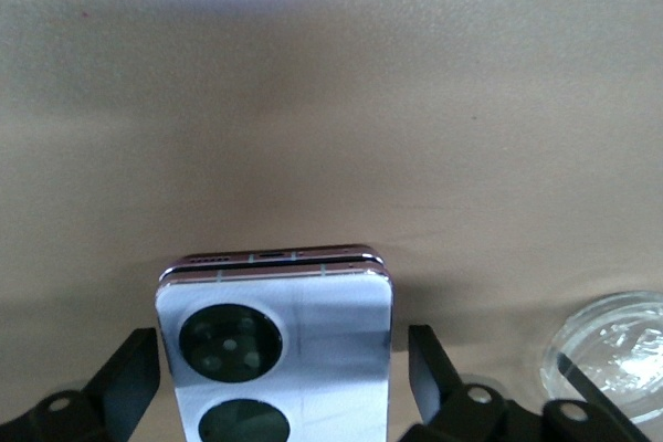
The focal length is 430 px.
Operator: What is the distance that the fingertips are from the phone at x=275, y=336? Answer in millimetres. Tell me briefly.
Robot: 24 millimeters, roughly.
